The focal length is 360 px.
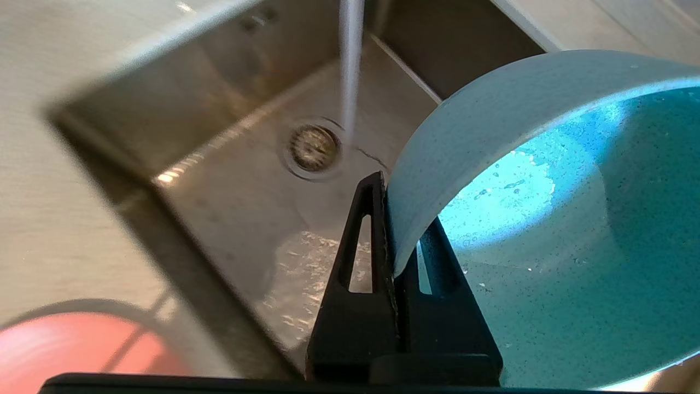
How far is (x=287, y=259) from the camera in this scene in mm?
519

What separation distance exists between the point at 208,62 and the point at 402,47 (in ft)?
1.085

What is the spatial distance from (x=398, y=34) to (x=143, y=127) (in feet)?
1.365

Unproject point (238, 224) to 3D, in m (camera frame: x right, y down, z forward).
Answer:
(-0.165, 0.033, 0.522)

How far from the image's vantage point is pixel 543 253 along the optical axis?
7.09 inches

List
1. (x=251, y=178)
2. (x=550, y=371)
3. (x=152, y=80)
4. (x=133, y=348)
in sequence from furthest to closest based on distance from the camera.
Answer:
(x=251, y=178)
(x=152, y=80)
(x=133, y=348)
(x=550, y=371)

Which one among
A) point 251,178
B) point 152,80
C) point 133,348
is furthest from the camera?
point 251,178

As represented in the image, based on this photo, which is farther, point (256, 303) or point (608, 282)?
point (256, 303)

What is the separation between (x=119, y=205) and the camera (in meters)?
0.331

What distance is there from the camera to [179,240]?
1.486 feet

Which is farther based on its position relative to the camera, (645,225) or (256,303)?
(256,303)

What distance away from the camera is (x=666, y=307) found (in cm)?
14.9

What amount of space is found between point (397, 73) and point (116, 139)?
17.35 inches

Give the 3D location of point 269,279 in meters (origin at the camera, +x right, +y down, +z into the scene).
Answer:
(-0.117, 0.112, 0.508)

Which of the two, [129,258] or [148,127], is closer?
[129,258]

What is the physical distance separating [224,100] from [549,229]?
1.475ft

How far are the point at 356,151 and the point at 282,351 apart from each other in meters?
0.318

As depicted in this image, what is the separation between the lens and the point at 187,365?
0.278m

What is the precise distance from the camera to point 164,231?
0.416 m

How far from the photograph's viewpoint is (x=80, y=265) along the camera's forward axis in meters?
0.293

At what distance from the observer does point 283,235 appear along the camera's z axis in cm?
52.8

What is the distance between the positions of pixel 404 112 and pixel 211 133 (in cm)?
31.6

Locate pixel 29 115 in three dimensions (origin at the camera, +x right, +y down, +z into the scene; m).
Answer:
(-0.295, -0.078, 0.323)
